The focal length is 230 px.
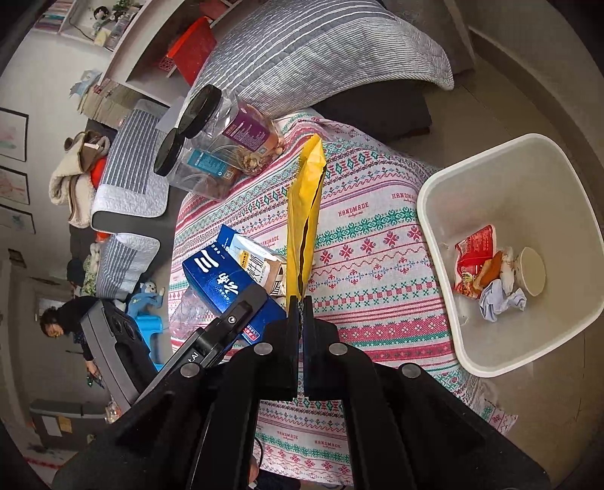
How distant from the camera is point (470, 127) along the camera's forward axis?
0.406 metres

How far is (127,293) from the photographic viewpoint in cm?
129.6

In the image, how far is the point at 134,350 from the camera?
133 millimetres

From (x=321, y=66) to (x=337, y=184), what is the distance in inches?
7.97

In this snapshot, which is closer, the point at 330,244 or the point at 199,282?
the point at 199,282

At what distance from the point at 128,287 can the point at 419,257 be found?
1666 millimetres

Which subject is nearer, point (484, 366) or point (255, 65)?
point (484, 366)

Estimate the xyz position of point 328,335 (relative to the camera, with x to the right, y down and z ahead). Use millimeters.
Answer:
(11, 38, 94)

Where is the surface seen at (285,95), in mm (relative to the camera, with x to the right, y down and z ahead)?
(-29, -257, 335)

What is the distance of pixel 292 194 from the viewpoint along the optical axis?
0.137 m

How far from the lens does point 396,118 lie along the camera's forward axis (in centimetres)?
42.1

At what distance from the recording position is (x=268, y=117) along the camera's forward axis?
1.253 feet

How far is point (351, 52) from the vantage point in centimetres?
25.2

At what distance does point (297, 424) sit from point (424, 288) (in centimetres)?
25.5

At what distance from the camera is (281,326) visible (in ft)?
0.328

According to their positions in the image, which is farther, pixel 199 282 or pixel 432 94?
pixel 432 94

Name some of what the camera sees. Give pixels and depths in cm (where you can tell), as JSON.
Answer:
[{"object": "yellow snack wrapper", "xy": [304, 210], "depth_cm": 13.1}, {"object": "white bin", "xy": [490, 362]}]

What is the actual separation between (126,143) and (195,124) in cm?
83.9
